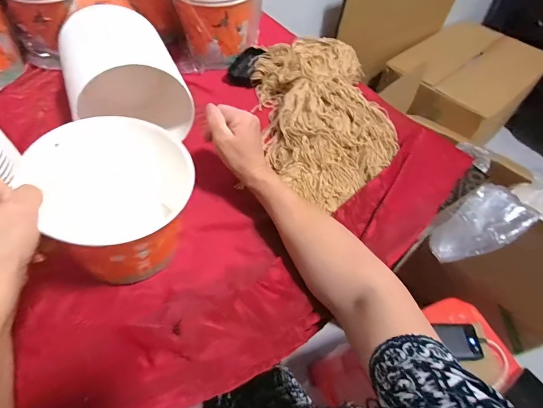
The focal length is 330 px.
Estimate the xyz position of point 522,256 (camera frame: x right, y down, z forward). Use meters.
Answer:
(0.543, 0.115, 0.726)

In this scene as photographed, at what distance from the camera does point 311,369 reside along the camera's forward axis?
3.326 ft

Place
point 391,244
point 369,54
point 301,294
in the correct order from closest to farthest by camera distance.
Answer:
point 301,294 < point 391,244 < point 369,54

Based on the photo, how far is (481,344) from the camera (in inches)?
29.01

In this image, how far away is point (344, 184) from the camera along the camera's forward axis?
1.670 ft

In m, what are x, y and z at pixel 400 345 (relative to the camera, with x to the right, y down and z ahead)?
(0.118, 0.130, 0.303)

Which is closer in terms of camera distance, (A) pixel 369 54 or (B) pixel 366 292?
(B) pixel 366 292

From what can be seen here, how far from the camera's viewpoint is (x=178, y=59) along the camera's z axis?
0.718 meters

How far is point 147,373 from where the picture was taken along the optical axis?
35.2 centimetres

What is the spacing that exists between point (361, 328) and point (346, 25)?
151.9 centimetres

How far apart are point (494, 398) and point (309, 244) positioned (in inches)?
8.61

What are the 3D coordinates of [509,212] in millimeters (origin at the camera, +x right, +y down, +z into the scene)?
(490, 19, 691)

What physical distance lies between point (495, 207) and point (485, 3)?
1.651 meters

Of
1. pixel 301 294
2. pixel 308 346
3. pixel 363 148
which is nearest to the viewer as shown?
pixel 301 294

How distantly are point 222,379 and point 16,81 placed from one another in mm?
695

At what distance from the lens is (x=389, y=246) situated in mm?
471

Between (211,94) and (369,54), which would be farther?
(369,54)

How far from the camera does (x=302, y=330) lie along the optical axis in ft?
1.350

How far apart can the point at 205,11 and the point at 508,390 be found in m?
1.006

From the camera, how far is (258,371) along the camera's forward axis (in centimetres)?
38.0

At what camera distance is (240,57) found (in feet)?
2.349

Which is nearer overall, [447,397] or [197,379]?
[447,397]

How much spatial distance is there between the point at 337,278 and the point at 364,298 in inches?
1.45
